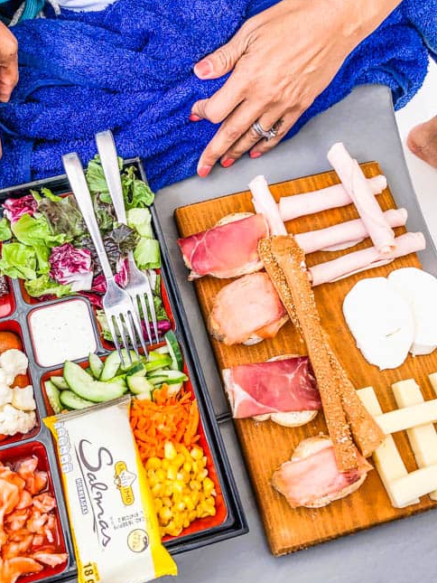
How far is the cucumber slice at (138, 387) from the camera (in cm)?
56.0
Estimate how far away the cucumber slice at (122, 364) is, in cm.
57.1
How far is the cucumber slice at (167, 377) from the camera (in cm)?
55.8
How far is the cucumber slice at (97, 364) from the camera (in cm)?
57.5
